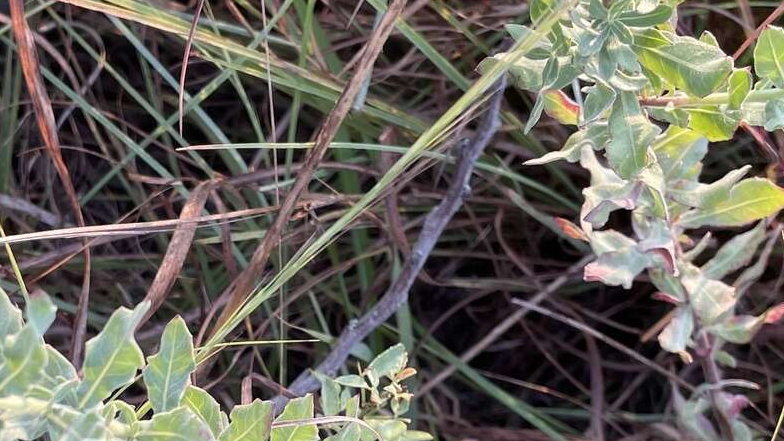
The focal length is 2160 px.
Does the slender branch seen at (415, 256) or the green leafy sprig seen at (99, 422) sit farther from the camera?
the slender branch
